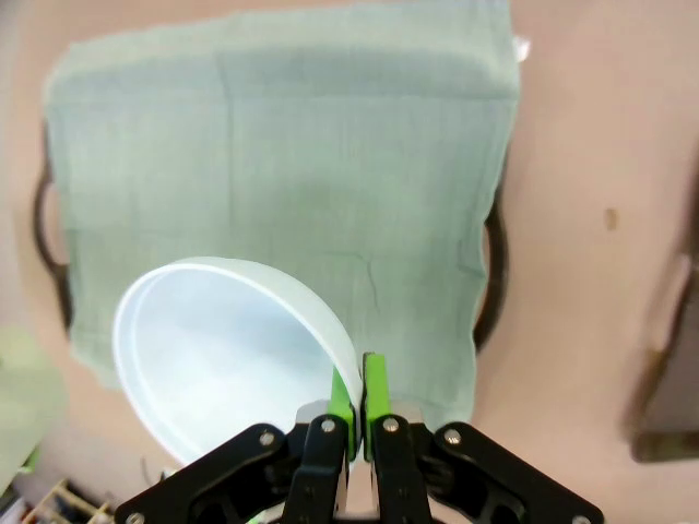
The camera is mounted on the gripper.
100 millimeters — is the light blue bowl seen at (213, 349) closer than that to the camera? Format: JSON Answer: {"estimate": false}
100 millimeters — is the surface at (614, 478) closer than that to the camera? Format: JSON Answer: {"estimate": false}
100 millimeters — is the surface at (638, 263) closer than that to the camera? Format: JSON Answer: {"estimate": false}
